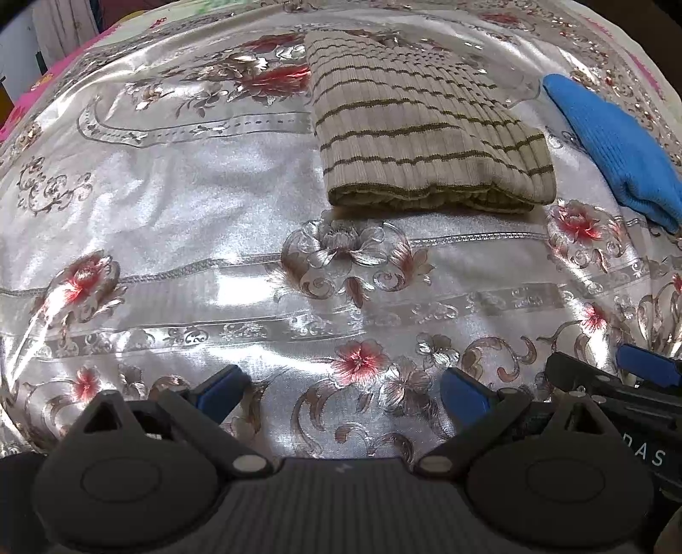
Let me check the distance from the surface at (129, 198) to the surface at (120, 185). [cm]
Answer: 2.8 centimetres.
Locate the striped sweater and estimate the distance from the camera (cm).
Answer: (418, 141), 20.5 centimetres
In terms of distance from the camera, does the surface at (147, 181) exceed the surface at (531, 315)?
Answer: Yes.
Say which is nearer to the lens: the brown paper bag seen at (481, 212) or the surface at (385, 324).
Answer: Brown paper bag not visible.
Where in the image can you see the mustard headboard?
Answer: Can't see any mustard headboard.
